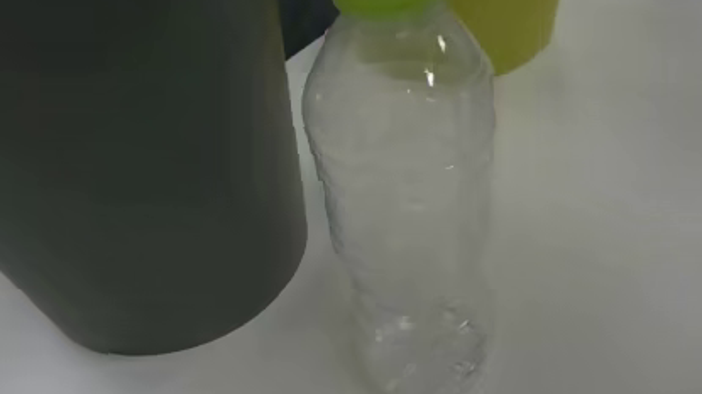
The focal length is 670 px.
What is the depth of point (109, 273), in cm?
29.1
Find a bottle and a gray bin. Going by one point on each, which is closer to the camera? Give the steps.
Bottle: at (398, 117), depth ~ 19.3 cm
Gray bin: at (148, 147), depth ~ 25.0 cm
Comparison: 19.3 < 25.0
Answer: bottle
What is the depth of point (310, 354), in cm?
34.3
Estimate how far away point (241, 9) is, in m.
0.252
